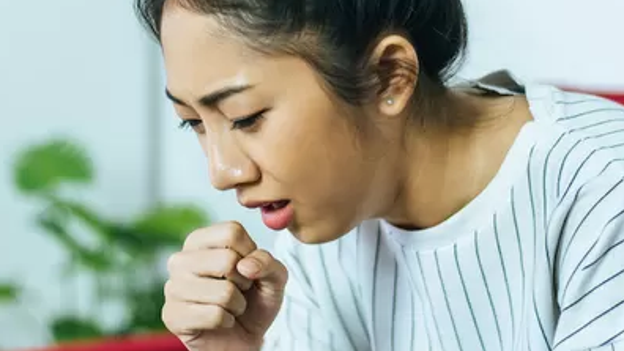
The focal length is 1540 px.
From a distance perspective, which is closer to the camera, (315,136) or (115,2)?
(315,136)

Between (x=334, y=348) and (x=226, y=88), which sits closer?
(x=226, y=88)

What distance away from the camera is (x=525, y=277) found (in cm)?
116

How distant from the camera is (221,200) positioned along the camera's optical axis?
3.16 m

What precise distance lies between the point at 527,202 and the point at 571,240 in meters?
0.06

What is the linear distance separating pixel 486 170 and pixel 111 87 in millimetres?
2223

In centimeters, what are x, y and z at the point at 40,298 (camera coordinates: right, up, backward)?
(-58, -26, -328)

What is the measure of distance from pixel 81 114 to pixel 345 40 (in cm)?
225

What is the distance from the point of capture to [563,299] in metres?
1.10

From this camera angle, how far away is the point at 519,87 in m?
1.27

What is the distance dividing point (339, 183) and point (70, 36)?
87.0 inches

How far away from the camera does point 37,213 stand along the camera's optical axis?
3.21 metres

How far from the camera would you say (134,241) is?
2.98m

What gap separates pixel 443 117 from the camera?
47.4 inches

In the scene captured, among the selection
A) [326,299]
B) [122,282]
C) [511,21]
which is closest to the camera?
[326,299]

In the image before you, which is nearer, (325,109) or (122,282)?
(325,109)

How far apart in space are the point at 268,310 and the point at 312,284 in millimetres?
142

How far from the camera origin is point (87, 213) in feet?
9.46

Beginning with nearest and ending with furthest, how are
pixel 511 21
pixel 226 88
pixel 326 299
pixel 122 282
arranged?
pixel 226 88 < pixel 326 299 < pixel 511 21 < pixel 122 282

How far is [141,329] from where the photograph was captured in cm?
302

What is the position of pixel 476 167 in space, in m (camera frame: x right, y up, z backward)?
(0.13, 0.01, -1.19)

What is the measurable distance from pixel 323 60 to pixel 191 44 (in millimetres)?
95

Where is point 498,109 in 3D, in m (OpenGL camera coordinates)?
(0.15, 0.05, -1.22)
